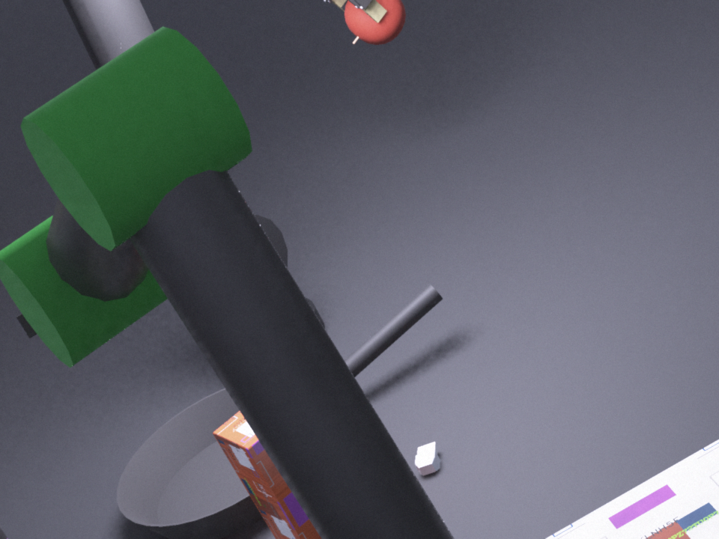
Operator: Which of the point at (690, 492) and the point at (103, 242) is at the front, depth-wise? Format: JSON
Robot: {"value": "point at (103, 242)"}
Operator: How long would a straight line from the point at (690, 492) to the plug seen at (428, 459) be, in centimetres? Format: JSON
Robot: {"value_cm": 30}
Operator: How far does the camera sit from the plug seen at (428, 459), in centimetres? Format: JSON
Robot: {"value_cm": 188}
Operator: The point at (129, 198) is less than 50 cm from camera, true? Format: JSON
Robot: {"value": false}
